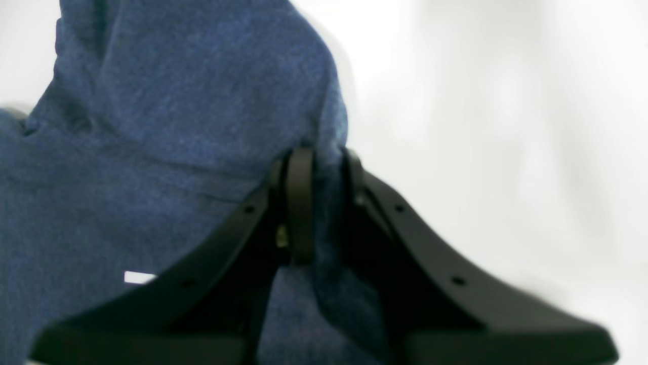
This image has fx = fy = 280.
The distance from the camera to the surface at 67,112 is 15.4cm.
From the viewpoint of this photo, the surface at 412,42 is 13.4cm away.
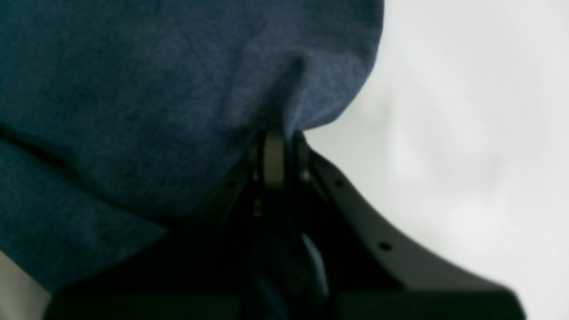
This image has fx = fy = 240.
The distance from the camera to the surface at 186,182 is 12.5cm.
From the viewpoint of this photo, the surface at 215,130 is 12.8cm away.
